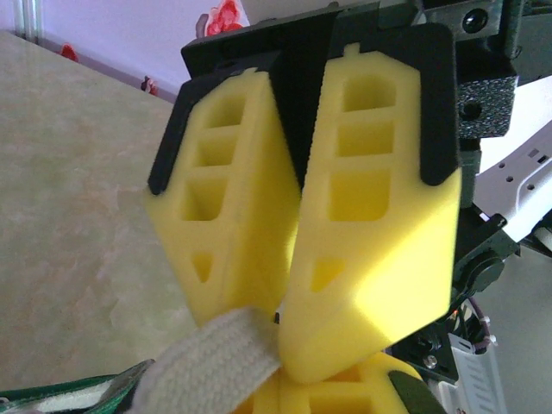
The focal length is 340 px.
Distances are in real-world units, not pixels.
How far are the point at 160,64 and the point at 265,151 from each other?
2.212ft

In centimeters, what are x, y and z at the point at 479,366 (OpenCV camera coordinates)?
(23.1, 18.2, 38.1)

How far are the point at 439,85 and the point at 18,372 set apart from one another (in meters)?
0.30

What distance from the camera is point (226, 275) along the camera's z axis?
0.06 m

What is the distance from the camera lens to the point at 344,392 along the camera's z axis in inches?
2.26

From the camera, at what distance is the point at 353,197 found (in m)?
0.06

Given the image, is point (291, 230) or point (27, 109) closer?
point (291, 230)

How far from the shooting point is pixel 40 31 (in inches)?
26.09

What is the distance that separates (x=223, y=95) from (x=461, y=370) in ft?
1.35

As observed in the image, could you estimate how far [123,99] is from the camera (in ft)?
1.90

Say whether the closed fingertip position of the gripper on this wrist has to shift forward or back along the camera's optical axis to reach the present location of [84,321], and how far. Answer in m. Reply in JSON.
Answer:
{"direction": "forward", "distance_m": 0.174}

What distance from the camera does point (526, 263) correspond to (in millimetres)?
569

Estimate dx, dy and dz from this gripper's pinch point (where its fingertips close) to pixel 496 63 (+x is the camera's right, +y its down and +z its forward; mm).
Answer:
(62, -71, 1)

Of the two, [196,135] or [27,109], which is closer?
[196,135]

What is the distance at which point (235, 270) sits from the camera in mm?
62

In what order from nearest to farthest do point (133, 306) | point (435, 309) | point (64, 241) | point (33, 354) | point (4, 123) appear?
point (435, 309) → point (33, 354) → point (133, 306) → point (64, 241) → point (4, 123)

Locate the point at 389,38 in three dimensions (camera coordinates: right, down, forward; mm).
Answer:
(25, -37, 73)

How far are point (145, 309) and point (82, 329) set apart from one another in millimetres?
50

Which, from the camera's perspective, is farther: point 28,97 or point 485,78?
point 28,97

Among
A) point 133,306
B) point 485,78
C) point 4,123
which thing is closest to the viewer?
point 485,78

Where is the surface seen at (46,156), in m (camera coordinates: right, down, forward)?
(-0.275, -0.060, 0.401)

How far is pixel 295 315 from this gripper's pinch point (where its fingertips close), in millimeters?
45

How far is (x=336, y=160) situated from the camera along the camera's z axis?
0.06 meters

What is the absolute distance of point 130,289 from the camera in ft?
1.00

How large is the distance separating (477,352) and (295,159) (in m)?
0.42

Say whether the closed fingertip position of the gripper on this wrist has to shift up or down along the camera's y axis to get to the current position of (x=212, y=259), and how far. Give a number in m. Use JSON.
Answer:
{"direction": "up", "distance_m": 0.020}

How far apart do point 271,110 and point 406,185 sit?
4.2 cm
